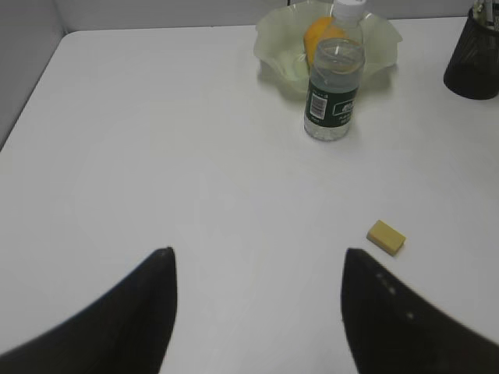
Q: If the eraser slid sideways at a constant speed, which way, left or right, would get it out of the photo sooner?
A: right
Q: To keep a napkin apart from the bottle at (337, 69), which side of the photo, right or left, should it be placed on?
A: left
